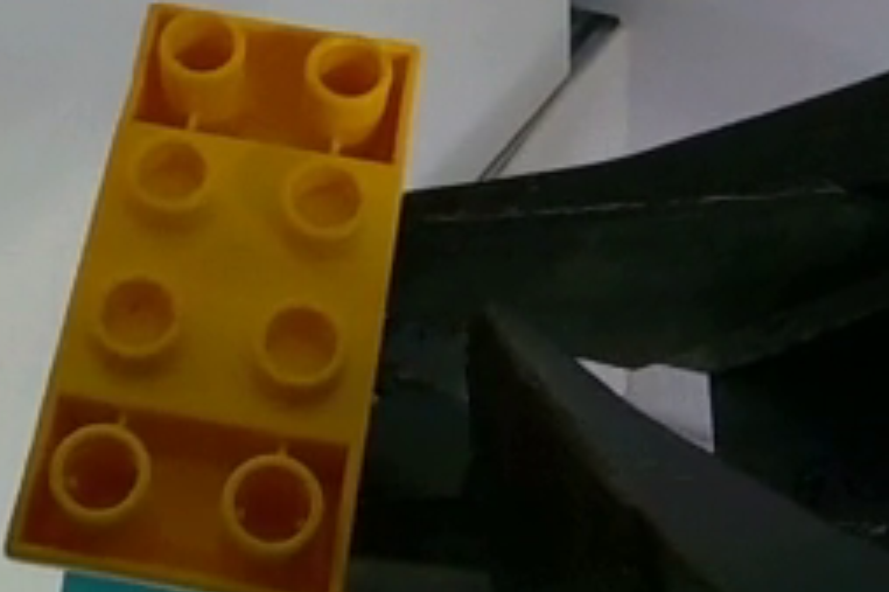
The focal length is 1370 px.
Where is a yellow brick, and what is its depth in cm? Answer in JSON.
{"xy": [229, 303], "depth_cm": 14.0}
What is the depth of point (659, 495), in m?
0.09
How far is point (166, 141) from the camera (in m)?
0.14
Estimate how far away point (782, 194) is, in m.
0.15
